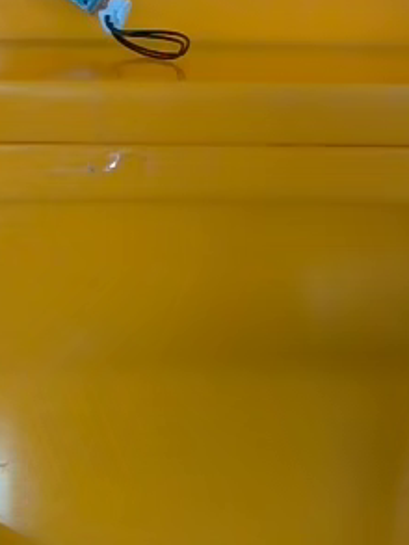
Question: Tell me which of pixel (x=279, y=155) and pixel (x=289, y=6) is more distant from the lens. Use a full sentence.
Answer: Ranking pixel (x=279, y=155) and pixel (x=289, y=6) by depth, the farther comes out as pixel (x=289, y=6).

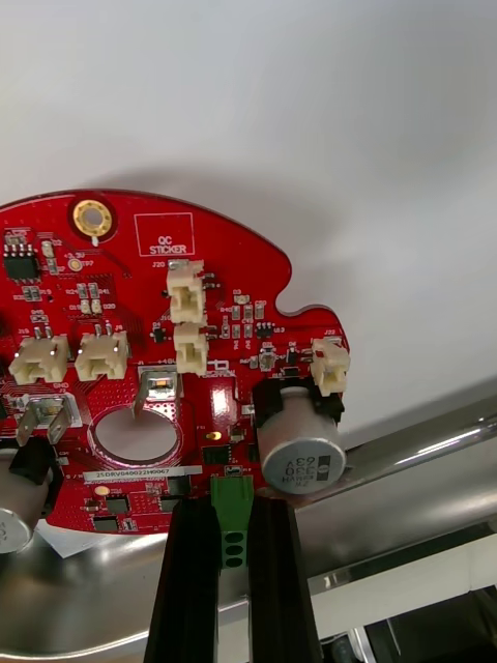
Question: Tell me which of the metal tray at (x=414, y=487) and pixel (x=244, y=104) is more distant from the lens. Use a full sentence.
Answer: Ranking the metal tray at (x=414, y=487) and pixel (x=244, y=104) by depth, the farther comes out as the metal tray at (x=414, y=487).

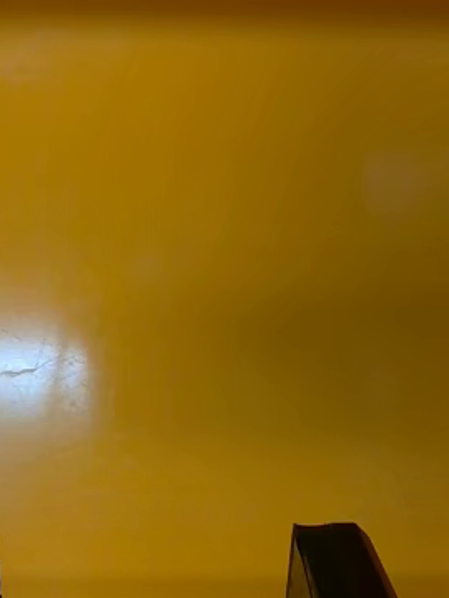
Question: Tell me which of pixel (x=280, y=25) and pixel (x=243, y=406) is more distant from the lens. Use a full sentence.
Answer: Ranking pixel (x=280, y=25) and pixel (x=243, y=406) by depth, the farther comes out as pixel (x=243, y=406).

